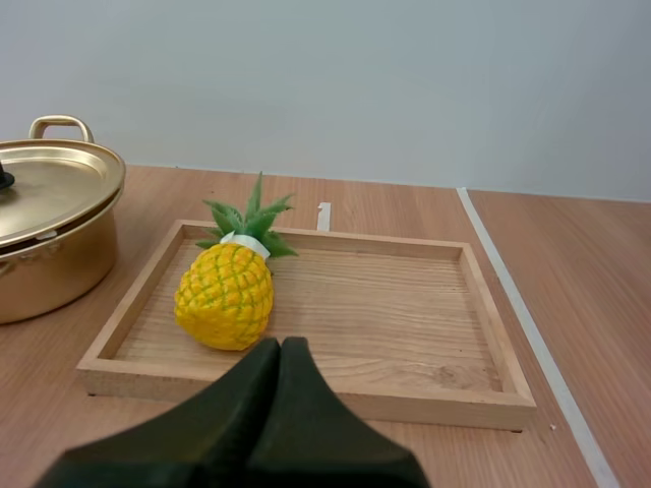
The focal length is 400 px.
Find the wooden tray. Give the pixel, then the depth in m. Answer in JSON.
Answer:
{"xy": [458, 402], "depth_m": 0.222}

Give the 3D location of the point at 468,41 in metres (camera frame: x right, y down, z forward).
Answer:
(0.140, -0.207, 0.391)

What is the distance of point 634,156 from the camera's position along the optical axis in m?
0.459

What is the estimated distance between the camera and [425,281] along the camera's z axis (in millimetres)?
330

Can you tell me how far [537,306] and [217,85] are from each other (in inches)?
15.11

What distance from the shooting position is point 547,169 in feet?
1.544

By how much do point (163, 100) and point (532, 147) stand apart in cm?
42.5

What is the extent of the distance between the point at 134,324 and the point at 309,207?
21.6cm

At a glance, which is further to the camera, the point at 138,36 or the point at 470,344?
the point at 138,36

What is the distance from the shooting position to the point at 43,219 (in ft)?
0.825

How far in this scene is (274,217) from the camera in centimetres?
30.2

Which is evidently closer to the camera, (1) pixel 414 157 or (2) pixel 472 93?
(2) pixel 472 93

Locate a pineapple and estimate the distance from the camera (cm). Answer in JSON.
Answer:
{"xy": [225, 295], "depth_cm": 22.6}

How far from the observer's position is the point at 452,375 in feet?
0.836

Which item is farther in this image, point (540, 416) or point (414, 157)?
point (414, 157)

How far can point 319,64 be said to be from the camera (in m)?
0.409

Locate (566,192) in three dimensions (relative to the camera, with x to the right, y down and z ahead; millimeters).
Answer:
(297, -69, 488)

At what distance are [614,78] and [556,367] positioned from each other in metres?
0.326

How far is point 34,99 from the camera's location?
44.3 cm
